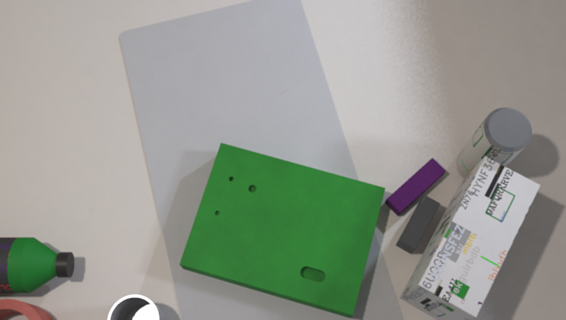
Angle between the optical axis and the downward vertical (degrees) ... 18
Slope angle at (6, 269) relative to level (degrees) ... 18
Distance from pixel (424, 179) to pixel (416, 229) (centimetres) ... 7.1
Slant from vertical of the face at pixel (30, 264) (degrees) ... 56
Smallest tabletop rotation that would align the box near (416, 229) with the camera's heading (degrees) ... 31
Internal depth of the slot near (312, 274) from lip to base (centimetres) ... 1.1
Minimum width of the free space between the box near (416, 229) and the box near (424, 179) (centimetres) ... 0.4
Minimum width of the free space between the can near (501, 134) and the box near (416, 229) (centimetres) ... 5.6
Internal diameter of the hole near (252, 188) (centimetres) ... 1.0
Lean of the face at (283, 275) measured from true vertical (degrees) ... 90
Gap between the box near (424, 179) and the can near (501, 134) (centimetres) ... 1.9
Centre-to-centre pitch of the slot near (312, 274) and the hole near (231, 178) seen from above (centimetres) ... 15.3
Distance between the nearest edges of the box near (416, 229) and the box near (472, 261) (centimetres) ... 1.2
